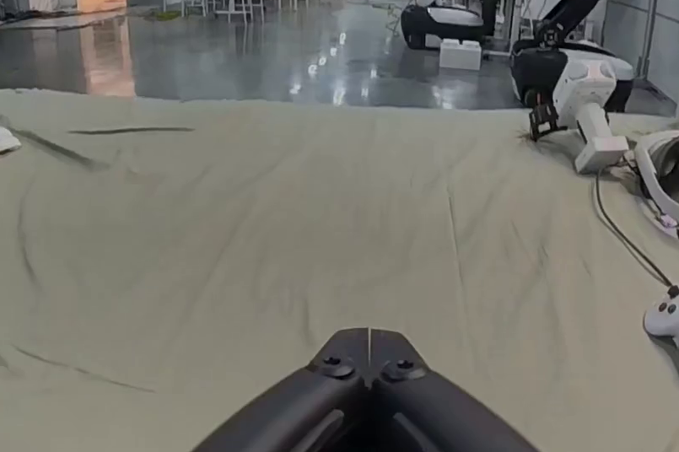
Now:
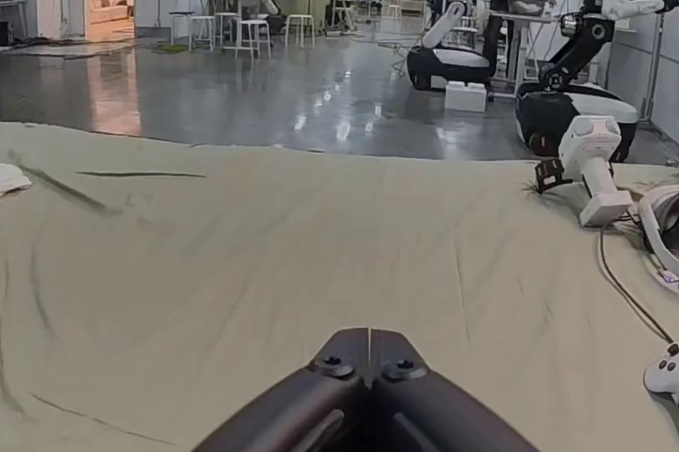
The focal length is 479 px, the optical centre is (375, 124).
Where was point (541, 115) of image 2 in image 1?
[536, 70]
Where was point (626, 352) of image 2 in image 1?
[624, 299]
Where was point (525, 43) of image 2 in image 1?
[520, 2]
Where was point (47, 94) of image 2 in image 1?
[40, 66]
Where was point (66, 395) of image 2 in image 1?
[50, 346]
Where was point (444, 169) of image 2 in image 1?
[437, 118]
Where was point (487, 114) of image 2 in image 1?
[483, 72]
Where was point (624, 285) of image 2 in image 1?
[621, 229]
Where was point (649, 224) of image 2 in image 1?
[645, 169]
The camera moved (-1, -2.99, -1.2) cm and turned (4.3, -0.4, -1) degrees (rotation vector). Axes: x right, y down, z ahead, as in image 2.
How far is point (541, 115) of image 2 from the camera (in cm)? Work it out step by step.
Same point in image 1: (536, 70)
Lens distortion: small
Without the rotation = (536, 70) rotated by (-4.3, 0.4, 1) degrees = (539, 109)
Disparity in y = 109 − 115 = -6 px, too small to triangulate
Estimated depth ≈ 254.9 cm
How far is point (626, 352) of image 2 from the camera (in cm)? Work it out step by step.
Same point in image 1: (624, 299)
Lens distortion: too large to triangulate
Estimated depth ≈ 44.9 cm
